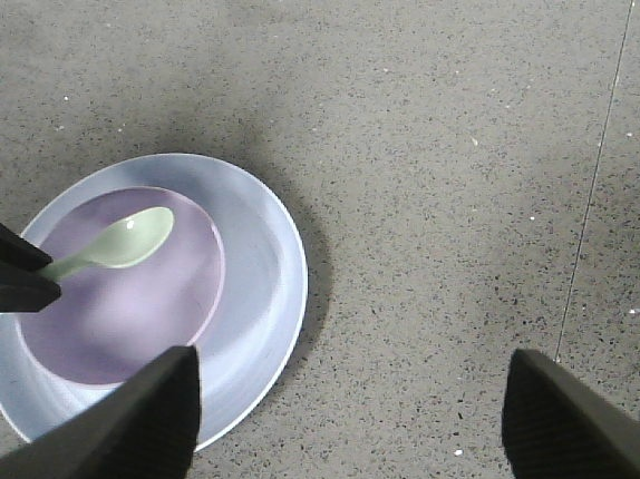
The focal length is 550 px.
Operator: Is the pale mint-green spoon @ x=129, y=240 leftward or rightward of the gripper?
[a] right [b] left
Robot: b
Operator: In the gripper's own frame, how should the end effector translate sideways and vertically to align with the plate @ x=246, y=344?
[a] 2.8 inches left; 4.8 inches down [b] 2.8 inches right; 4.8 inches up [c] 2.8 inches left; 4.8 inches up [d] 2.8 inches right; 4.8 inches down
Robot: a
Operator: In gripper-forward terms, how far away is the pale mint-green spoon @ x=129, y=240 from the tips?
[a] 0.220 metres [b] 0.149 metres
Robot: a
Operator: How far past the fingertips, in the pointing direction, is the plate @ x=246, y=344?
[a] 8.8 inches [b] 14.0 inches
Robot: a
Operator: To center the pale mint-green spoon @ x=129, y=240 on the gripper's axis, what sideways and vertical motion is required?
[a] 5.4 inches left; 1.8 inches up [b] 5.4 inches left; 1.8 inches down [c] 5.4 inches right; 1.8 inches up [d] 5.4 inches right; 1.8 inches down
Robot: b
